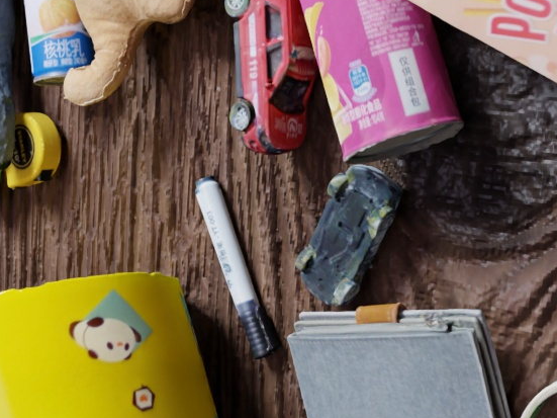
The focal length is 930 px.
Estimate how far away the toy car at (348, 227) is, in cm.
56.4
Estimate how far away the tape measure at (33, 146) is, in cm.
75.0
